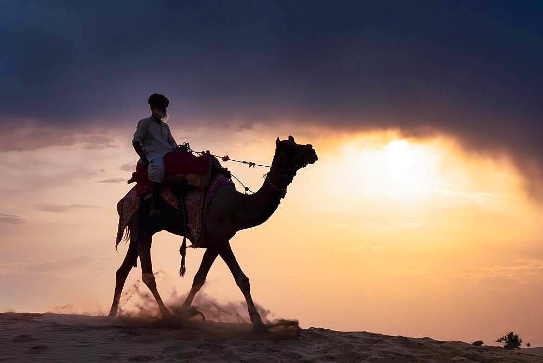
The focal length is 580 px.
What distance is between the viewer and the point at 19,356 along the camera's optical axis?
24.5ft

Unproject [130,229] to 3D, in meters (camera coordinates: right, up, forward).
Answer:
(-2.57, -0.86, 10.65)

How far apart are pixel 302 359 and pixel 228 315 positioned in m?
2.76

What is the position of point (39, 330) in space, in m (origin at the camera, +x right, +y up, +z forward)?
(-3.57, -2.29, 9.02)

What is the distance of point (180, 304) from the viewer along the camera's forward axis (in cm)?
1027

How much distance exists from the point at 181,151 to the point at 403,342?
5163 millimetres

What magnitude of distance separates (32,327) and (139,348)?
2.28 meters

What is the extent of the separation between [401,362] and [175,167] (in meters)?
4.83

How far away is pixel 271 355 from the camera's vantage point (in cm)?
802

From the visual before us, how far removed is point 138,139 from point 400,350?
18.8ft

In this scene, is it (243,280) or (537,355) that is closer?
(243,280)

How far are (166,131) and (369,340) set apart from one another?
5205 mm

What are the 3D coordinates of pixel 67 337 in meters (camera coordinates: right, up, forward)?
(-2.97, -2.27, 8.51)

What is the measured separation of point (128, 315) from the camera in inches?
404

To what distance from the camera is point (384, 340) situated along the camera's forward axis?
10.3m

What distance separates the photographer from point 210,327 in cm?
967

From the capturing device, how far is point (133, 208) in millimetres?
10500

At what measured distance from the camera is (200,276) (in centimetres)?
1005

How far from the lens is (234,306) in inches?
413
